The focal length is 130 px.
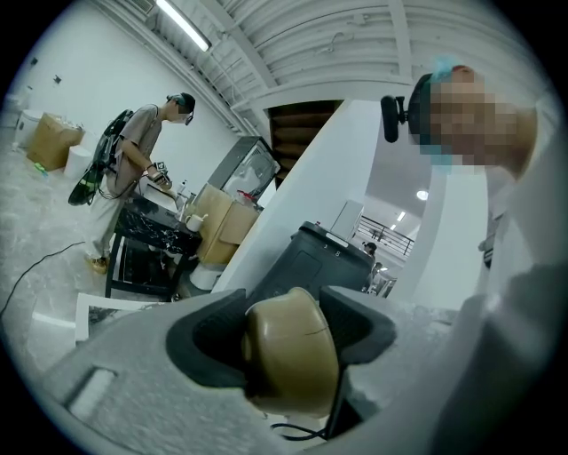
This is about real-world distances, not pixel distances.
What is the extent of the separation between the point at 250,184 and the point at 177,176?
2.05 m

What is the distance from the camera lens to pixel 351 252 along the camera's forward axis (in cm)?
65.3

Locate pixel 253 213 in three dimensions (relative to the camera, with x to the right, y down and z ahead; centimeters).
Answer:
(-20.8, -8.6, 92.5)

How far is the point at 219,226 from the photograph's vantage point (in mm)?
800

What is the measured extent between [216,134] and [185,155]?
0.83 m

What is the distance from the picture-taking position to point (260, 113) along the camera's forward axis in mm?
1903

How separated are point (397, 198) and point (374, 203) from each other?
0.95m

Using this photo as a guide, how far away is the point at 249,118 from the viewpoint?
2.30 meters

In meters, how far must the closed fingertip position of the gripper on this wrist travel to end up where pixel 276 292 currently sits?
0.75

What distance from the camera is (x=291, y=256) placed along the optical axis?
2.697 feet

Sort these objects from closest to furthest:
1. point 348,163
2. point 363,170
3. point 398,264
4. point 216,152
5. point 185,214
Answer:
1. point 185,214
2. point 348,163
3. point 363,170
4. point 216,152
5. point 398,264

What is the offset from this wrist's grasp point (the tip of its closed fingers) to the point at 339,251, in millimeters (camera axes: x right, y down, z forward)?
(305, 86, 597)

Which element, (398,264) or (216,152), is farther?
(398,264)

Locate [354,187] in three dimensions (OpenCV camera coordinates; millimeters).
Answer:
(1233, -673, 2115)

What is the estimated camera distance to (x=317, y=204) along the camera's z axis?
4.242ft

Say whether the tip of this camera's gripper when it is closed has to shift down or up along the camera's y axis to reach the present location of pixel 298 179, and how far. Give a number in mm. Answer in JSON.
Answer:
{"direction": "up", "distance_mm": 387}

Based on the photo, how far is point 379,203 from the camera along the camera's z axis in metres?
4.46

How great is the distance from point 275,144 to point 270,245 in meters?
2.10

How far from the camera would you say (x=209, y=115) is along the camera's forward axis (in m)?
2.23

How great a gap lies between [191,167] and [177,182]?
45.3 cm

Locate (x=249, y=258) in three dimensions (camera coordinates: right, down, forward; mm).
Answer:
(-229, 221, 897)

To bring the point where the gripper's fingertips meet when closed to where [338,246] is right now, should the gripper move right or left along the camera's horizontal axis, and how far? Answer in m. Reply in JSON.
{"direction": "right", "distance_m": 0.294}

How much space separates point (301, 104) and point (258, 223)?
2.07 metres

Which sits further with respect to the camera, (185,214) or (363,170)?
(363,170)

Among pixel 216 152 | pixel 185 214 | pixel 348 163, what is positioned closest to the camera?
pixel 185 214

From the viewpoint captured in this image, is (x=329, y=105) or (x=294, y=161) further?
(x=294, y=161)

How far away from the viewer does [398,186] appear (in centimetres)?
323.0
